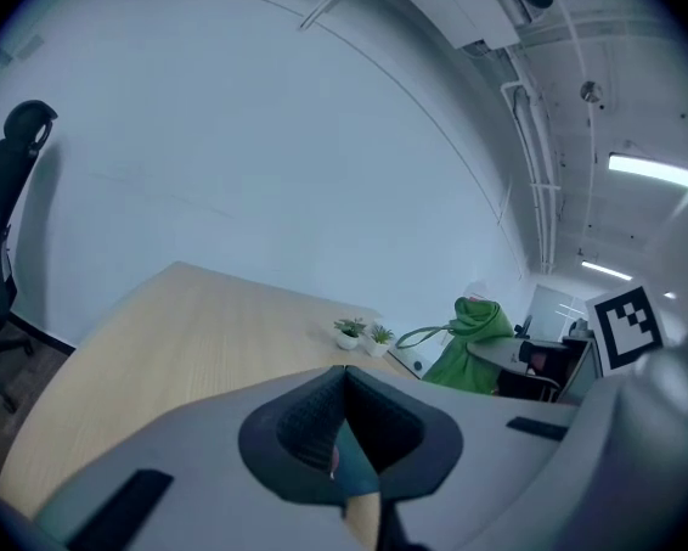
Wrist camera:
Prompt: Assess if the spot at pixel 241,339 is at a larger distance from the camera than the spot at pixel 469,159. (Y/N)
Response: N

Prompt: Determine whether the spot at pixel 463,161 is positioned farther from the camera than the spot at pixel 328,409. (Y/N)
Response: Y

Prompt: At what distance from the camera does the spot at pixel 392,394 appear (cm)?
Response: 7.3

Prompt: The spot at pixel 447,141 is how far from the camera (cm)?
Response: 116.6

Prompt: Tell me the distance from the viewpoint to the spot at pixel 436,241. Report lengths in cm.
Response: 132.4

